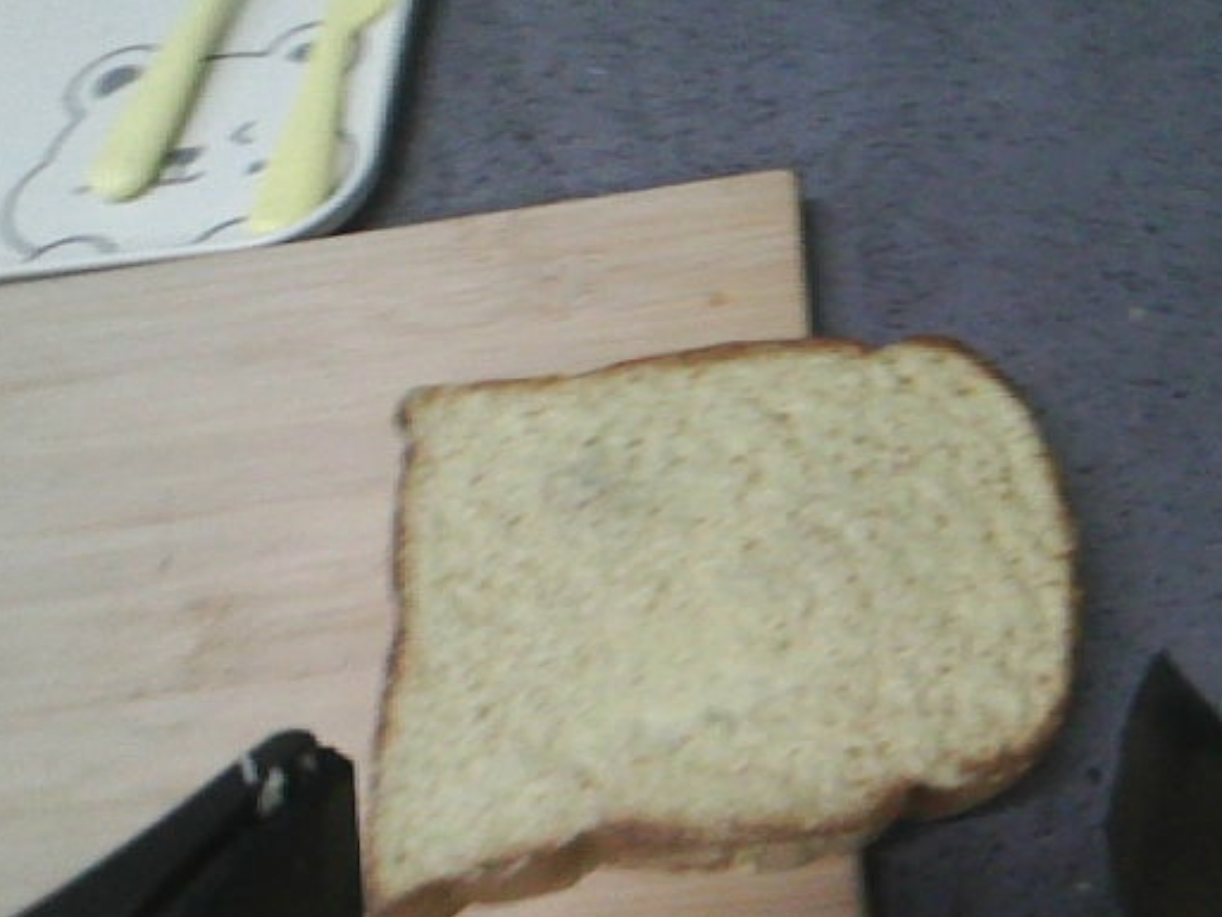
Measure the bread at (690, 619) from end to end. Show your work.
Actual size: about 13.8 cm
Edges: (392, 661), (1069, 567)
Size in pixels = sqrt((1069 - 392)^2 + (661 - 567)^2) = 683 px
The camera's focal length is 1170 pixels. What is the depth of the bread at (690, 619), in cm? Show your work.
Depth = focal length * actual size / size in pixels = 1170 * 13.8 / 683 = 23.6 cm
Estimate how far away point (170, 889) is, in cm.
8.5
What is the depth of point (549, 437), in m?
0.265
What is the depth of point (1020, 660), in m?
0.224
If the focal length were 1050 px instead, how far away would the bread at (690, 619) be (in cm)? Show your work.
Depth = focal length * actual size / size in pixels = 1050 * 13.8 / 683 = 21.2 cm
